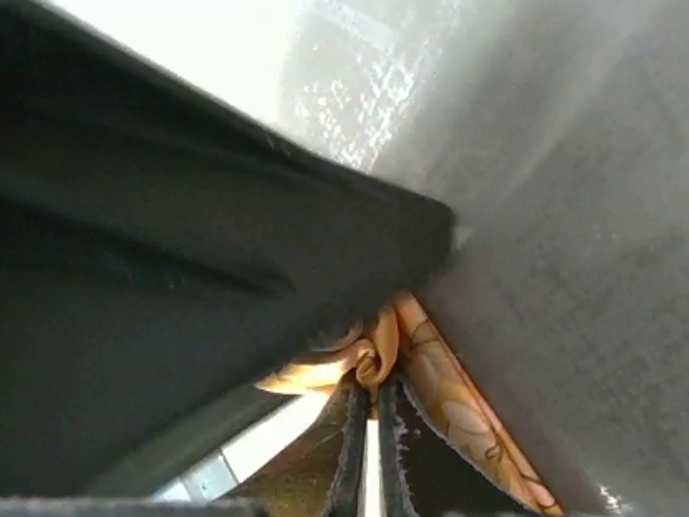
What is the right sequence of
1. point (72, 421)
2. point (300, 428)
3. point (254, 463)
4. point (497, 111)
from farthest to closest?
point (254, 463)
point (300, 428)
point (497, 111)
point (72, 421)

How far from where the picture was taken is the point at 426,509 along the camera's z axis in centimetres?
7.2

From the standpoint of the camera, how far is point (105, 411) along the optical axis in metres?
0.078

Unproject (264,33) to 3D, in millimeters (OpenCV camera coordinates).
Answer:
(-18, -50, 148)

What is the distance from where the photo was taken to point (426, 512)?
7.1 centimetres

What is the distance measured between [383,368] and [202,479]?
28.4 cm

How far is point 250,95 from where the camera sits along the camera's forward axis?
165mm

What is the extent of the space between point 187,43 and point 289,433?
0.440ft

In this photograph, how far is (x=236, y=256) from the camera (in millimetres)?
92

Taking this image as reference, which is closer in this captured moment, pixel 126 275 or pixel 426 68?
pixel 126 275

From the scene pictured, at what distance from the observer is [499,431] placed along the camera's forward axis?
122mm

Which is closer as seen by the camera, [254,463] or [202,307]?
[202,307]

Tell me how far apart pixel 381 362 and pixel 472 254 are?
3.0 centimetres

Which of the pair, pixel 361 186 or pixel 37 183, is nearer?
pixel 37 183

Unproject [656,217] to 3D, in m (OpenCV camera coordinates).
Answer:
(0.040, -0.005, 0.082)

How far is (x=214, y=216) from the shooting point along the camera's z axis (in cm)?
9.3

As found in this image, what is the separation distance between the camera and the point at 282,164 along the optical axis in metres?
0.102

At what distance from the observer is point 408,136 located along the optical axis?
0.119 m

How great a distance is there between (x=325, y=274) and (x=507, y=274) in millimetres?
33

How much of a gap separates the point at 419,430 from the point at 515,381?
24 millimetres

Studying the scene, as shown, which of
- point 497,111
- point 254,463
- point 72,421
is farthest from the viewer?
point 254,463

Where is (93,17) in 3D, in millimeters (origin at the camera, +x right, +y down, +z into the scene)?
(-90, -86, 243)

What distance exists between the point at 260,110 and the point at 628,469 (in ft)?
0.378
